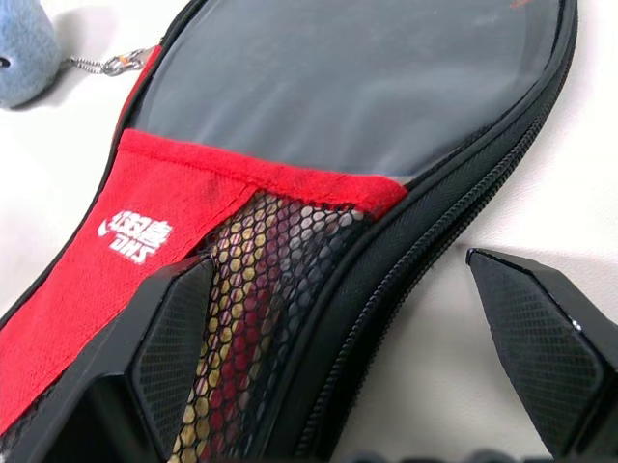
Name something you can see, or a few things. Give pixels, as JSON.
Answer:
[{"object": "mesh", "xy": [262, 261]}]

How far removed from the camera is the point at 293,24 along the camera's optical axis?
148 millimetres

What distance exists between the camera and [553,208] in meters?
0.105

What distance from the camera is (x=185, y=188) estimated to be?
0.131 metres

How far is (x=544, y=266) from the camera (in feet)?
0.265

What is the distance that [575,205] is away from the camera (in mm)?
104

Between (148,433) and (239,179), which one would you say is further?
(239,179)

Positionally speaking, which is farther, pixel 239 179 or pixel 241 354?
pixel 239 179

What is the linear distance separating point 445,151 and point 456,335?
0.048 metres

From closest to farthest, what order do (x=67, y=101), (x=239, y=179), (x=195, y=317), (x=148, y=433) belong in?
(x=148, y=433) → (x=195, y=317) → (x=239, y=179) → (x=67, y=101)

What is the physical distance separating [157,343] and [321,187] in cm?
5.6

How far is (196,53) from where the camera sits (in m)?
0.177

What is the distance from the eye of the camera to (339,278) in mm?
90

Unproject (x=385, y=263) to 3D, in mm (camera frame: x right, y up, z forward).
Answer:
(20, -7, 93)

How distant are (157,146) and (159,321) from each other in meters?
0.096

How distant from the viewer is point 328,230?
9.4 centimetres

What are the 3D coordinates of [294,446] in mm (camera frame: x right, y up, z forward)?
(-2, -47, 83)

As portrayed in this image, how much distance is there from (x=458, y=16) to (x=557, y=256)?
0.083m
